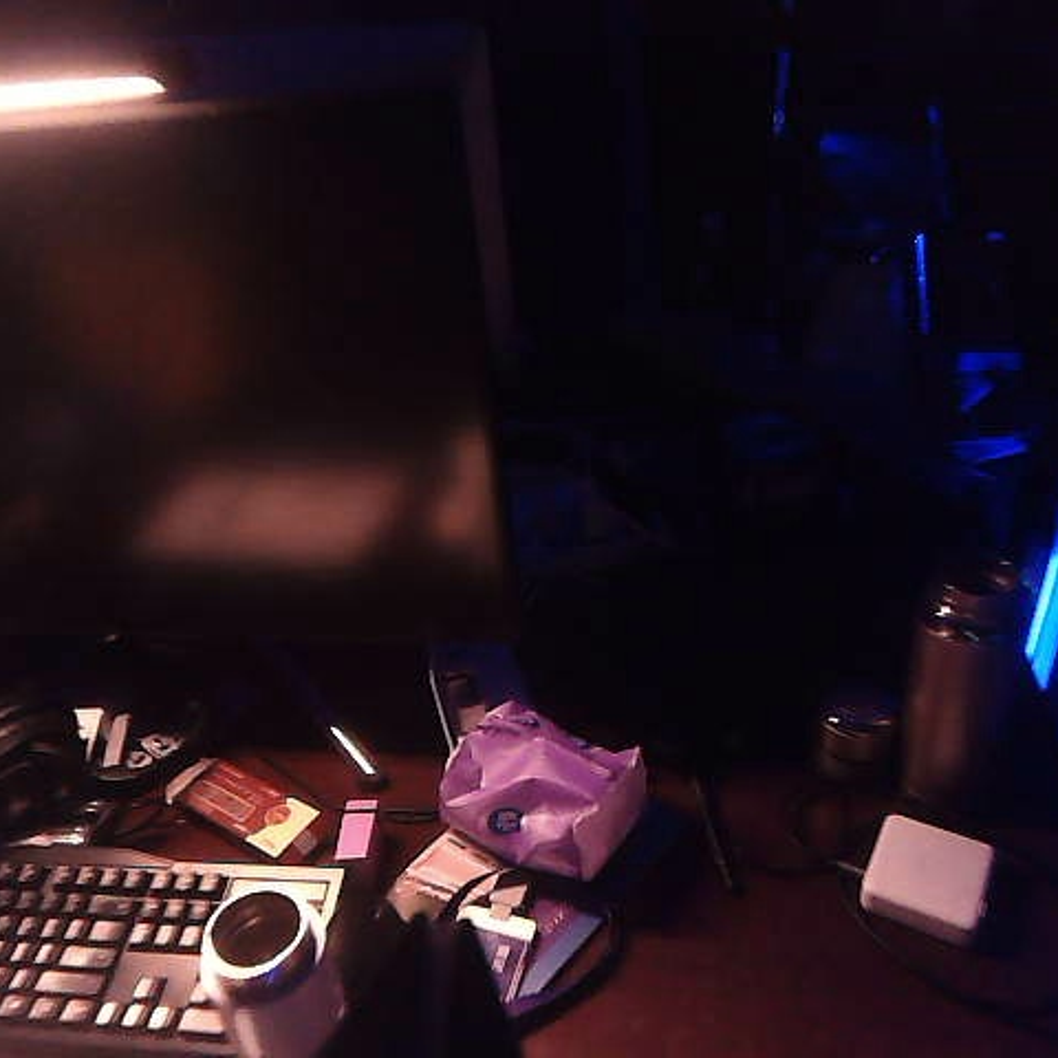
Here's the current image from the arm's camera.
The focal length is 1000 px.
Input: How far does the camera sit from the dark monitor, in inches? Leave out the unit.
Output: 28.2
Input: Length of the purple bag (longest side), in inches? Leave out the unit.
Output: 5.8
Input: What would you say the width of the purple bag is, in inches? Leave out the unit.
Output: 4.1
